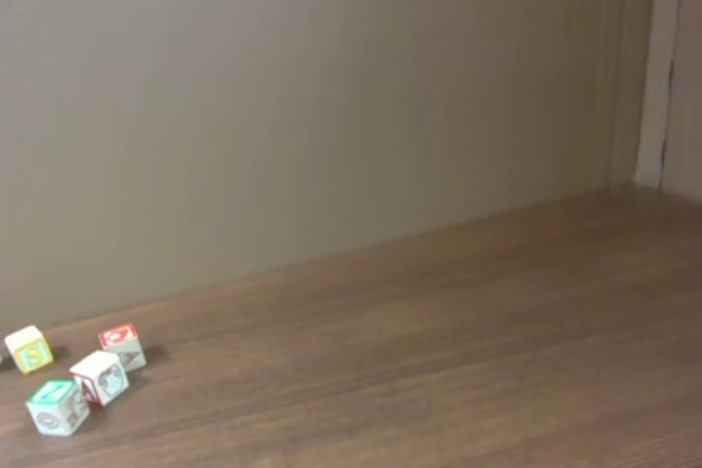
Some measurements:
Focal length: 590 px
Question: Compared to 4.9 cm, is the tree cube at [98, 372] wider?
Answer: no

